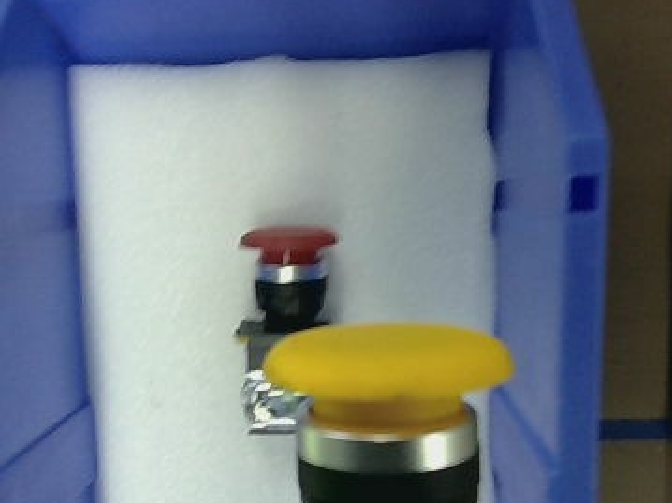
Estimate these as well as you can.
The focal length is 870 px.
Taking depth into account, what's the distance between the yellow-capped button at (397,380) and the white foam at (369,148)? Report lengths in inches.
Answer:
They're about 9.1 inches apart.
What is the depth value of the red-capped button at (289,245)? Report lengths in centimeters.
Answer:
Its depth is about 32.5 centimeters.
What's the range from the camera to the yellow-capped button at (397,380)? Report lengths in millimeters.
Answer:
135 millimeters or so.
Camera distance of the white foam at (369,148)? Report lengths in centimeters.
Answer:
Close to 35.2 centimeters.
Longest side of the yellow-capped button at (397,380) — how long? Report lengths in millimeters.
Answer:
40 millimeters or so.
